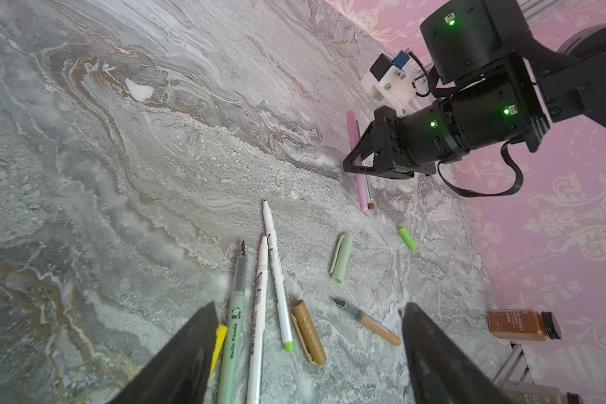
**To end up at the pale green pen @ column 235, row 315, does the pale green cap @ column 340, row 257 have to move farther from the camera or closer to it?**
closer

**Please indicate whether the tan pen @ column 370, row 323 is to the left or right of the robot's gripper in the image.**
right

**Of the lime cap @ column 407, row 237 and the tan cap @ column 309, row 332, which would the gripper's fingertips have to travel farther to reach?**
lime cap

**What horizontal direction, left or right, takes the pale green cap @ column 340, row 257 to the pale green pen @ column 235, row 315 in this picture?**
left

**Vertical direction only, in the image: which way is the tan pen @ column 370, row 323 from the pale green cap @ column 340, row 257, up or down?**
down

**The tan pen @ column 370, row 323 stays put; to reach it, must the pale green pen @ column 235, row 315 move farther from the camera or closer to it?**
farther

